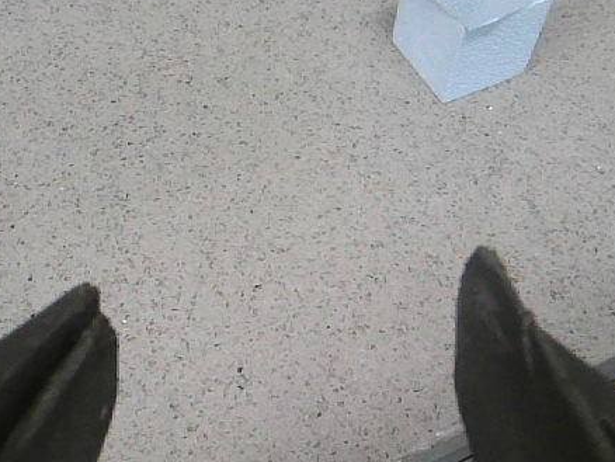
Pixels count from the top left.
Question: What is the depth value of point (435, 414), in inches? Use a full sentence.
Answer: The depth of point (435, 414) is 12.1 in.

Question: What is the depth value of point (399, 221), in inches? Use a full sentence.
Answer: The depth of point (399, 221) is 14.2 in.

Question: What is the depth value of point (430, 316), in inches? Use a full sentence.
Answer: The depth of point (430, 316) is 13.1 in.

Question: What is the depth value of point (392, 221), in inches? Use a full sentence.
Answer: The depth of point (392, 221) is 14.2 in.

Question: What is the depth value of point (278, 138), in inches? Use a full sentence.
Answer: The depth of point (278, 138) is 15.2 in.

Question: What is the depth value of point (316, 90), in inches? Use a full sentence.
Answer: The depth of point (316, 90) is 16.0 in.

